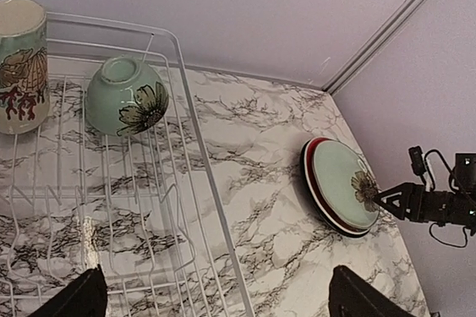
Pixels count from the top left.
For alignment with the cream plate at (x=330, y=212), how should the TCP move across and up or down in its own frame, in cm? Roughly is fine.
right: 20 centimeters; down: 22 centimeters
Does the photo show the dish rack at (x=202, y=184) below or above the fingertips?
above
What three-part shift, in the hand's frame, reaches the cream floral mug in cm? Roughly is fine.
left: 20 centimeters; up: 6 centimeters; forward: 17 centimeters
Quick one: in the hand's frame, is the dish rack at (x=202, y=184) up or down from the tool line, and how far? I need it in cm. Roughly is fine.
down: 15 centimeters
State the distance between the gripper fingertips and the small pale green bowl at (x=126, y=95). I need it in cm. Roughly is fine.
28 centimeters
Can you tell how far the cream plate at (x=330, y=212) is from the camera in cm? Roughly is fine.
45 centimeters
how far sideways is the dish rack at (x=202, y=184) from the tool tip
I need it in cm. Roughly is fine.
left: 2 centimeters
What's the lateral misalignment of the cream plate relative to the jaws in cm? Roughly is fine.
right: 20 centimeters
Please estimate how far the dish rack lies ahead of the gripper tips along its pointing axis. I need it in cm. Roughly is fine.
29 centimeters
